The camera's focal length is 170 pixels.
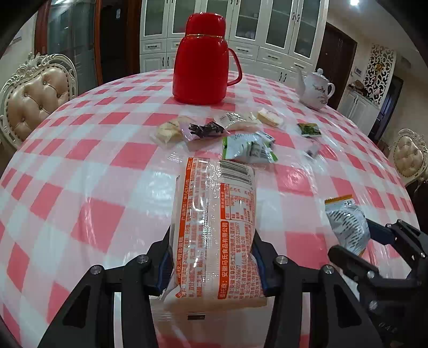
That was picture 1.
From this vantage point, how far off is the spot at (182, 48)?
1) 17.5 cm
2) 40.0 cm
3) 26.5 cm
3
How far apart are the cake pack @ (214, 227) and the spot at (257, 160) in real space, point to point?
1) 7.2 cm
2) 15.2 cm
2
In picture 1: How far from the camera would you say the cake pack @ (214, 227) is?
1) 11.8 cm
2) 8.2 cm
2
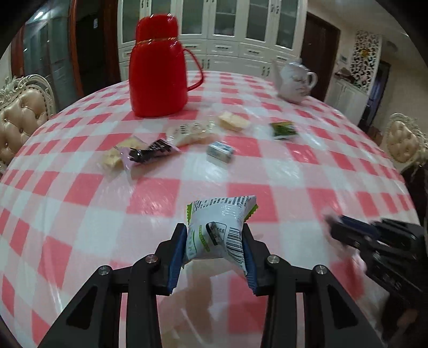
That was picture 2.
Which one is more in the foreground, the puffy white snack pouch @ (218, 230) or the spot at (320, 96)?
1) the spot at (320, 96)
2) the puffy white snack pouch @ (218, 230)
2
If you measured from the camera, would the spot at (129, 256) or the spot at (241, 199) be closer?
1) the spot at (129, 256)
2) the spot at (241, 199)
2
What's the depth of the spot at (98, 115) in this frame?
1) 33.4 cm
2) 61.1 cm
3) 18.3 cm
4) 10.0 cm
1
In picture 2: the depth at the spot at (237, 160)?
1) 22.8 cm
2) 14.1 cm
1
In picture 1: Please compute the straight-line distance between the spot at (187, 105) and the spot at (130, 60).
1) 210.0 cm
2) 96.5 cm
1
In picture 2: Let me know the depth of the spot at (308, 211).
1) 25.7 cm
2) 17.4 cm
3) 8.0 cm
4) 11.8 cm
2
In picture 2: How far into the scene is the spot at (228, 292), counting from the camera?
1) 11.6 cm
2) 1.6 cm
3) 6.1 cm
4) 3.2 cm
1
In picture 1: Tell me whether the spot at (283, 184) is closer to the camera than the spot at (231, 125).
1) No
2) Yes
2
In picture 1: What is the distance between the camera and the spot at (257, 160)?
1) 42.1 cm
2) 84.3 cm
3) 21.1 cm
3
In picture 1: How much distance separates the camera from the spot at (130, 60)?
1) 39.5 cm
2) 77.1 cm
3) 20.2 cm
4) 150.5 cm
4
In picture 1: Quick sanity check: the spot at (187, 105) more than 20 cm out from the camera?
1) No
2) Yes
2
